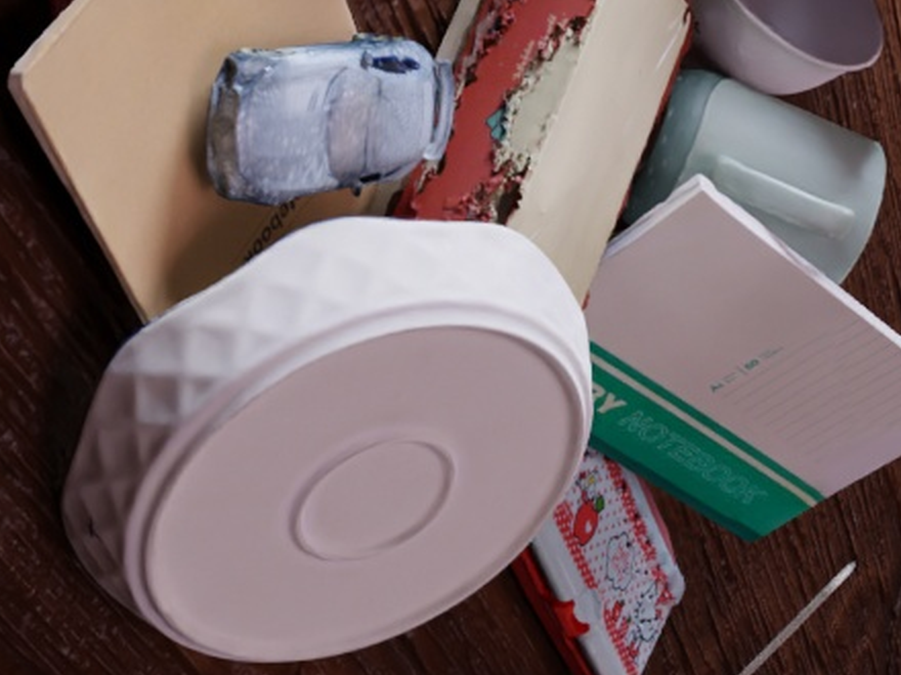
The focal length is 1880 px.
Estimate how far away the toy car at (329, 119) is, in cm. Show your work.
Endpoints: (204, 133), (455, 105)
Physical size ≈ 9.1 cm
Size in pixels = sqrt((455 - 204)^2 + (133 - 105)^2) = 253 px
Distance = focal length * physical size / size in pixels = 1880 * 9.1 / 253 = 67.6 cm
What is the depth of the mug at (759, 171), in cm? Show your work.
Endpoints: (651, 141), (872, 231)
Physical size ≈ 10.9 cm
Size in pixels = sqrt((872 - 651)^2 + (231 - 141)^2) = 239 px
Distance = focal length * physical size / size in pixels = 1880 * 10.9 / 239 = 85.7 cm
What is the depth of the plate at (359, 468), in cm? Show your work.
Endpoints: (78, 441), (587, 438)
Physical size ≈ 18.9 cm
Size in pixels = sqrt((587 - 78)^2 + (441 - 438)^2) = 509 px
Distance = focal length * physical size / size in pixels = 1880 * 18.9 / 509 = 69.8 cm
